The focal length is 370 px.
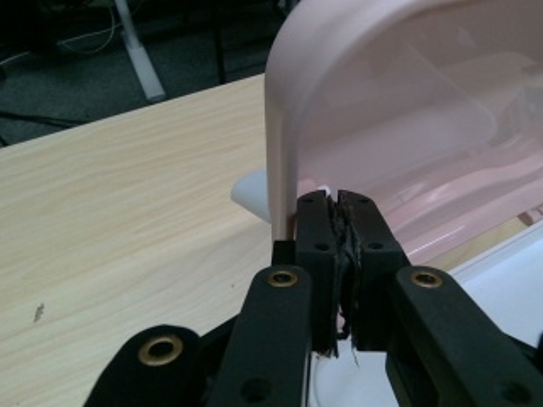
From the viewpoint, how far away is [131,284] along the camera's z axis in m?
0.338

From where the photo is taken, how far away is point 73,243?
0.364m

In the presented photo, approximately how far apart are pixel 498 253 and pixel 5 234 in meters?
0.421

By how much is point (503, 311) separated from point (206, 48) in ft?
5.577

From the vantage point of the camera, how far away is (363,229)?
0.283ft

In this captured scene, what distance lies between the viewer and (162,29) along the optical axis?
174.3cm

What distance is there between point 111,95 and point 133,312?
1367 mm

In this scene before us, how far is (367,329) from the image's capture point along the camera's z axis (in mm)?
79

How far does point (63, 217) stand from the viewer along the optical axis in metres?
0.381

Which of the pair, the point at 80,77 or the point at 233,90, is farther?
the point at 80,77

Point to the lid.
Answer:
(450, 109)

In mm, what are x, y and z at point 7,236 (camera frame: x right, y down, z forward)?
(-251, 32, 370)

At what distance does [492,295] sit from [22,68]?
188.3 cm

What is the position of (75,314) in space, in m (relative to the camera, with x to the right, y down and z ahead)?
(-0.164, 0.094, 0.323)

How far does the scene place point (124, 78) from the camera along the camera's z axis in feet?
5.058

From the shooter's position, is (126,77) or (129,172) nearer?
(129,172)

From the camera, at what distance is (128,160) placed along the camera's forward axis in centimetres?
42.5

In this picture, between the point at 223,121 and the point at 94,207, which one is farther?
the point at 223,121
